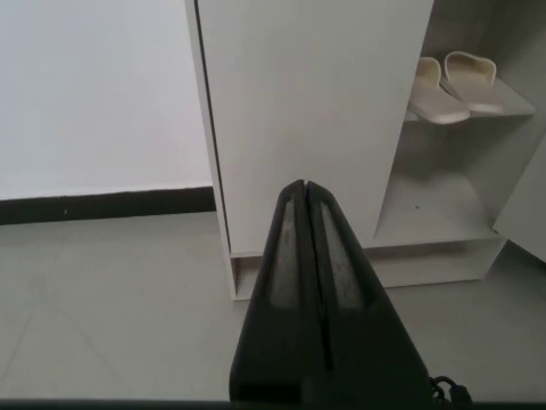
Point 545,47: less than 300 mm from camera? No.
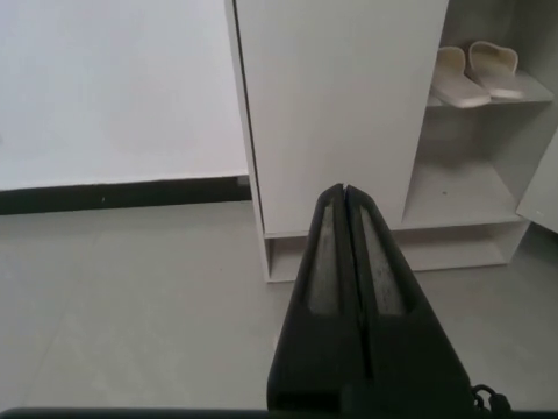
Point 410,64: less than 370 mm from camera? No.
